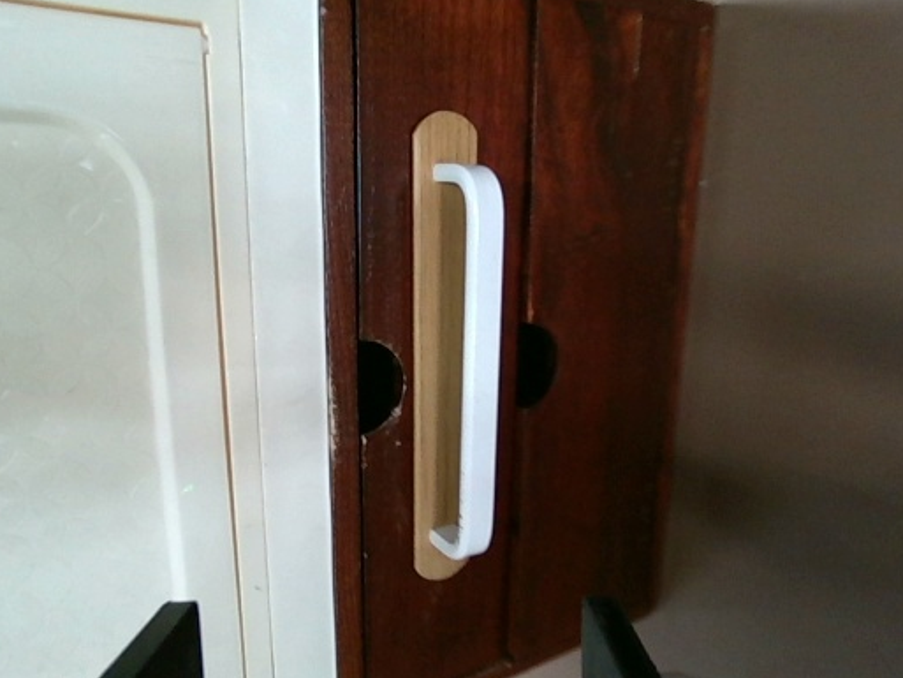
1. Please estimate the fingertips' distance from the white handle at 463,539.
13.6 centimetres
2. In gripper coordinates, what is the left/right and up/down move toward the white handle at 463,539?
right: 2.5 centimetres, down: 4.7 centimetres
